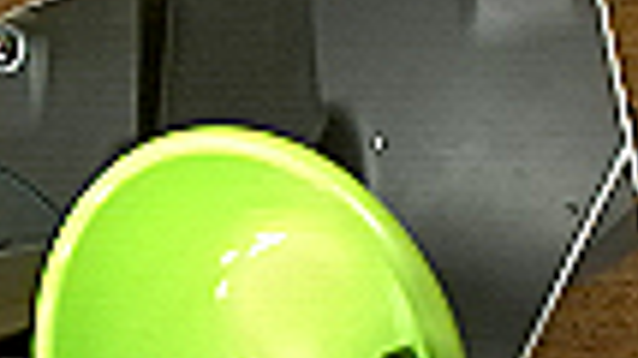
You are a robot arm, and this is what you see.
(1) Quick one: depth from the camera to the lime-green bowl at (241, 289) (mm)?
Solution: Approximately 174 millimetres.
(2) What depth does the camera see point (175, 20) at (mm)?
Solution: Approximately 583 millimetres.
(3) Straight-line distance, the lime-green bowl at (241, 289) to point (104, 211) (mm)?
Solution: Approximately 49 millimetres.
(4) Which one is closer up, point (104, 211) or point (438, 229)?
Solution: Point (104, 211).
